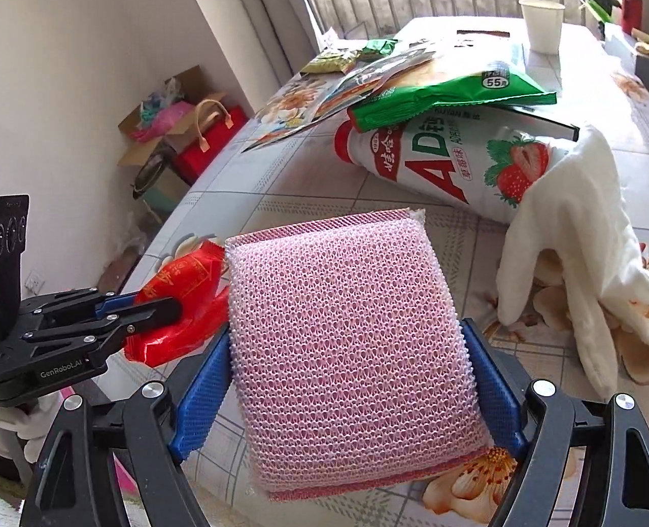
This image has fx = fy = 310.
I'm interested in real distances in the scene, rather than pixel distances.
the point at (396, 140) ↔ the point at (361, 289) distance: 151 millimetres
the point at (135, 245) ↔ the point at (574, 90) distance: 1667 millimetres
the point at (582, 297) ↔ the point at (253, 269) distance: 166 millimetres
the point at (404, 91) camera distance: 191 millimetres
the point at (361, 289) depth estimate: 104 millimetres
